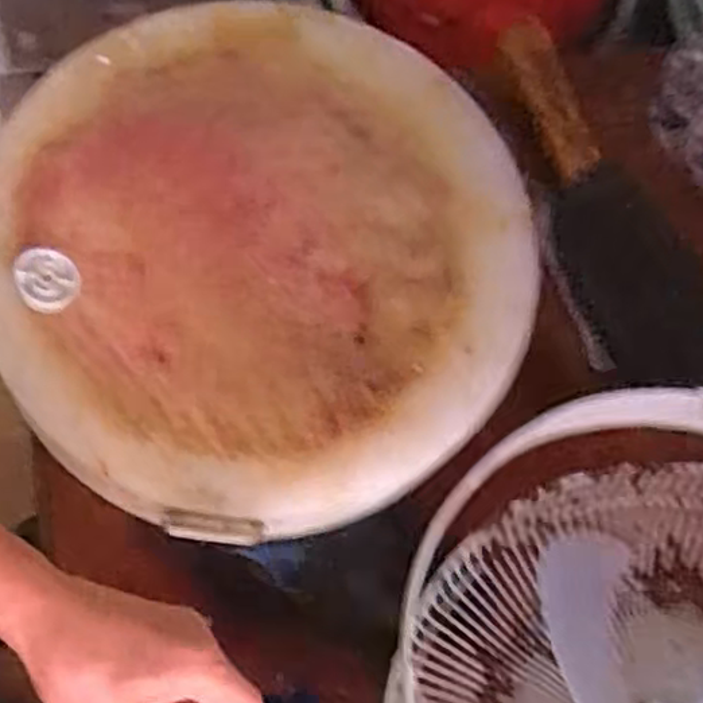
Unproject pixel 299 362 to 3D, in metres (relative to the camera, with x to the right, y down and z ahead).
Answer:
(-0.042, 0.011, 0.643)

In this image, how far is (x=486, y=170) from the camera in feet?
2.356

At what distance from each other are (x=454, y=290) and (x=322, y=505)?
192mm

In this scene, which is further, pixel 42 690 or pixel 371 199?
pixel 371 199

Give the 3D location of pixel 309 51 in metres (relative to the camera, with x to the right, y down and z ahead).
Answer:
(-0.041, -0.232, 0.738)

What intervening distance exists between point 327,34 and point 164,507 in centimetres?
40.2

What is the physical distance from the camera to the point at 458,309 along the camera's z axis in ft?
2.222

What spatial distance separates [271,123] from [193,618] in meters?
0.432

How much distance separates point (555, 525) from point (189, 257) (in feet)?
1.136

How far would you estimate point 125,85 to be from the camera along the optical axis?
0.701 metres

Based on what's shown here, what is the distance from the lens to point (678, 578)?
27.92 inches

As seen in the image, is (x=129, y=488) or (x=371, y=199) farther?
(x=371, y=199)

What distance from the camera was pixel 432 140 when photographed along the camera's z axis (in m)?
0.724

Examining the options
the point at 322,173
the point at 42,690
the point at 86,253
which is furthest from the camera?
the point at 322,173

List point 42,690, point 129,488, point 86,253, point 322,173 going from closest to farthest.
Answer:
1. point 42,690
2. point 129,488
3. point 86,253
4. point 322,173

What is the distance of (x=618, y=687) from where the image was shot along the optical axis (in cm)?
64.9

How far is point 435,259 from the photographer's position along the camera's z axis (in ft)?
2.277

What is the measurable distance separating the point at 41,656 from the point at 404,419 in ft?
1.116

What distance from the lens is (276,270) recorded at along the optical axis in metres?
0.676

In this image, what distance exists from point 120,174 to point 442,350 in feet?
0.916

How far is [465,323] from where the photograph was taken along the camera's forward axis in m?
0.673

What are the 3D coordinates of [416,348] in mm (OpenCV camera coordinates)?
(43, 1, 661)
